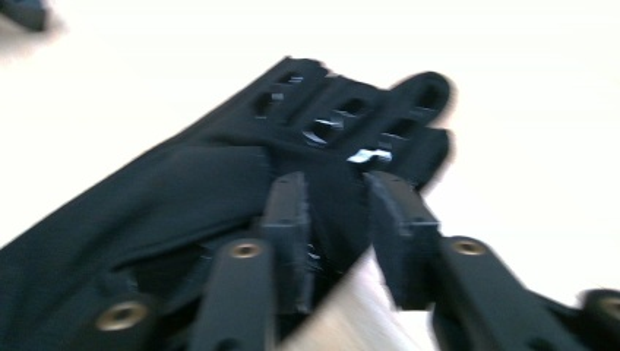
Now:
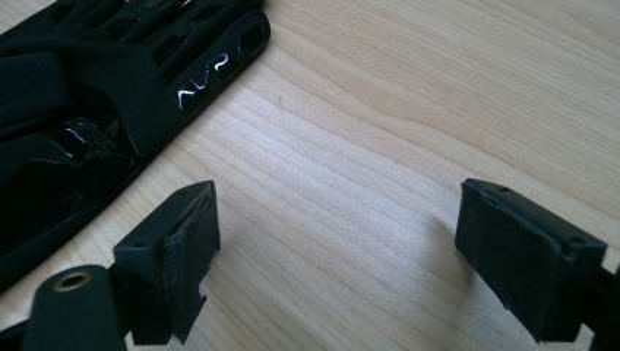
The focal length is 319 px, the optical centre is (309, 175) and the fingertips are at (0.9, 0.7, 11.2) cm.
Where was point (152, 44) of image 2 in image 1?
[347, 153]
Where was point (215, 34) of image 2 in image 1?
[408, 151]
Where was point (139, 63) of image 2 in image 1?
[335, 173]
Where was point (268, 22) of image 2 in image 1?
[449, 140]
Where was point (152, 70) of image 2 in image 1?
[349, 180]
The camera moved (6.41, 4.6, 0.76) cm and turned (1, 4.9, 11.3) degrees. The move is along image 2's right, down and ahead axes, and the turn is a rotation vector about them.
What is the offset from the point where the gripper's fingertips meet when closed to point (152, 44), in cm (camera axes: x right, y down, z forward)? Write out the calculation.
Same point in image 1: (347, 153)
Lens distortion: small
Corrected for the turn = (347, 153) rotated by (-1, -4.9, -11.3) degrees = (315, 154)
Shift in x = 315 - 152 = 163 px
Pixels from centre = 315 - 309 = 6 px
Depth = (focal length × move right - pixels from centre × move ahead) / shift = (319 × 6.41 - 6 × 0.76) / 163 = (2044.79 - 4.56) / 163 = 2040.23 / 163 = 12.5 cm
Right of the camera = (x - centre x) × depth / focal length = (152 - 309) × 12.5 / 319 = -6.2 cm
Down from the camera = (y - centre y) × depth / focal length = (44 - 175) × 12.5 / 319 = -5.1 cm
From the fingertips = (right, down, depth) - fingertips = (-6.2, -5.1, 12.5) - (0.9, 0.7, 11.2) = (-7.1, -5.8, 1.3) cm
Between the fingers? no
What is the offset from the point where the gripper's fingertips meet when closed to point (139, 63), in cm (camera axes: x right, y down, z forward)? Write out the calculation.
Same point in image 1: (335, 173)
Lens distortion: small
Corrected for the turn = (335, 173) rotated by (-1, -4.9, -11.3) degrees = (307, 176)
Shift in x = 307 - 139 = 168 px
Pixels from centre = 307 - 309 = -2 px
Depth = (focal length × move right - pixels from centre × move ahead) / shift = (319 × 6.41 - (-2) × 0.76) / 168 = (2044.79 - (-1.52)) / 168 = 2046.31 / 168 = 12.2 cm
Right of the camera = (x - centre x) × depth / focal length = (139 - 309) × 12.2 / 319 = -6.5 cm
Down from the camera = (y - centre y) × depth / focal length = (63 - 175) × 12.2 / 319 = -4.3 cm
From the fingertips = (right, down, depth) - fingertips = (-6.5, -4.3, 12.2) - (0.9, 0.7, 11.2) = (-7.4, -5.0, 1.0) cm
Between the fingers? no
